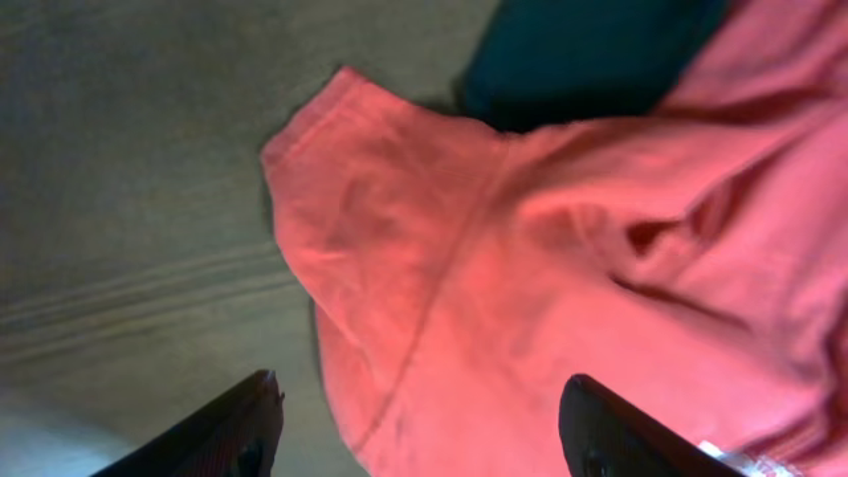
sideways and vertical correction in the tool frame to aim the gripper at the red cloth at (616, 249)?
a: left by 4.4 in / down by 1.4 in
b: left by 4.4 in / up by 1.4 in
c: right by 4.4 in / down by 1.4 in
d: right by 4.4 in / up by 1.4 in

c

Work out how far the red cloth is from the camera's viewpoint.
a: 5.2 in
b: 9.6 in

b

